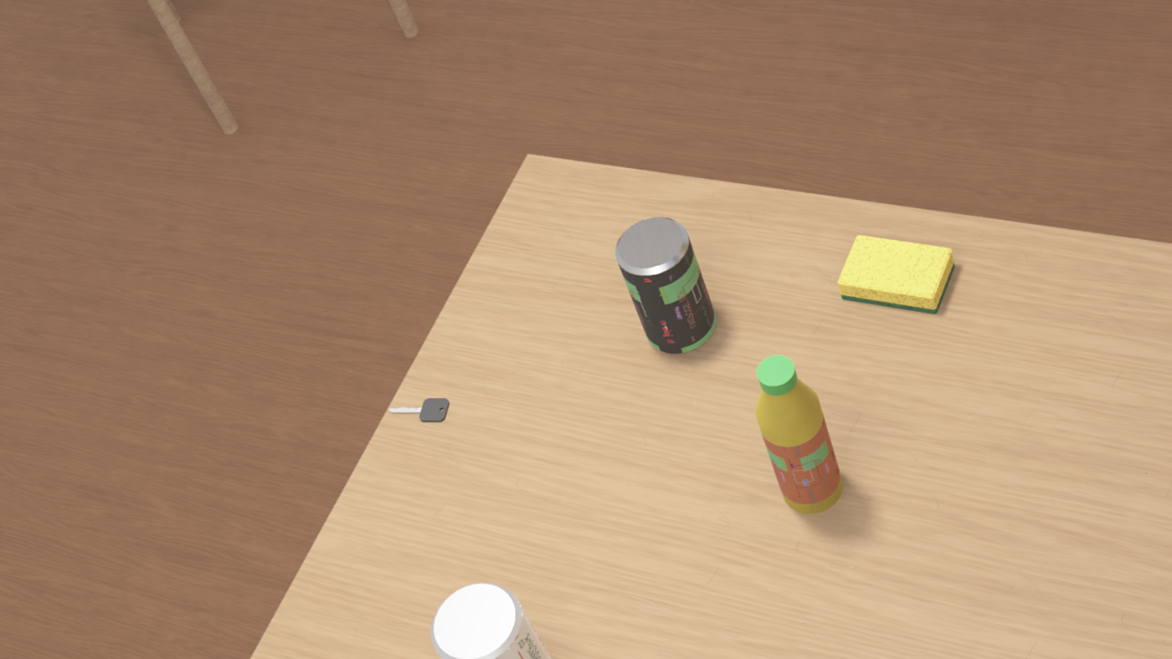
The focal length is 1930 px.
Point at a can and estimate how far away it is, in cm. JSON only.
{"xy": [665, 285], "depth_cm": 167.3}
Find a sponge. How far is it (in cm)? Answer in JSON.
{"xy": [896, 274], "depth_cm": 170.9}
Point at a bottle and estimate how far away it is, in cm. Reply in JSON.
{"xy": [796, 438], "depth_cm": 152.6}
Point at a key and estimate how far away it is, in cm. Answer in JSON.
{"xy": [429, 410], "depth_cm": 178.5}
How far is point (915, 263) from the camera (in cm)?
171.1
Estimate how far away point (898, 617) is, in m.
1.528
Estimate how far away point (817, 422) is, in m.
1.529
